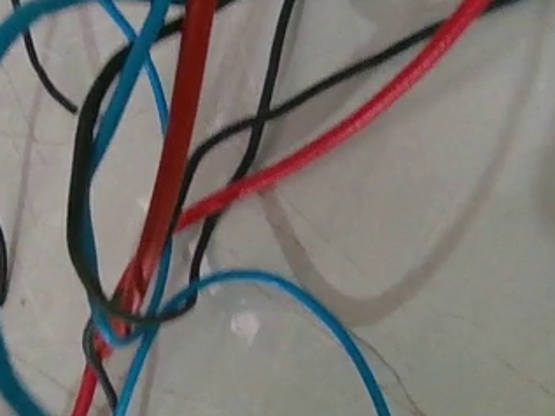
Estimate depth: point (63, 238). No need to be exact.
14 cm
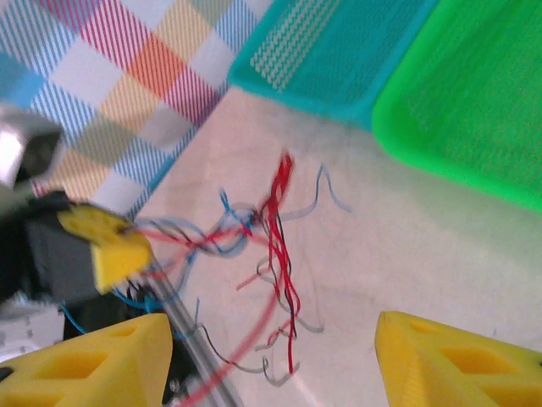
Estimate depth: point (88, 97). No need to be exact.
59 cm
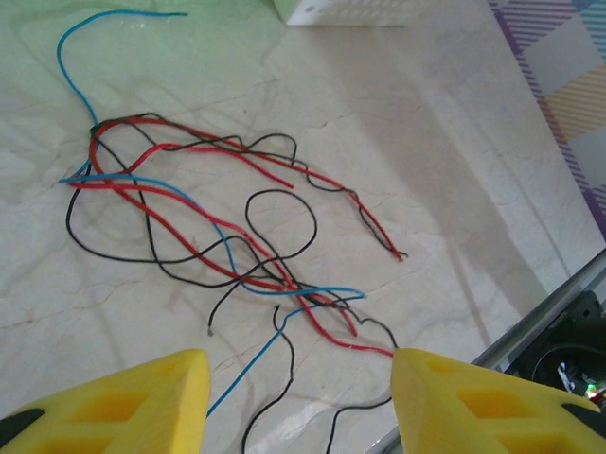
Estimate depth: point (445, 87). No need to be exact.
44 cm
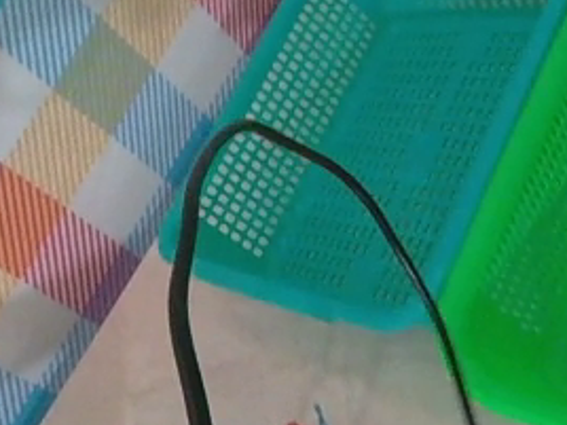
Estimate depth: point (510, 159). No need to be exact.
53 cm
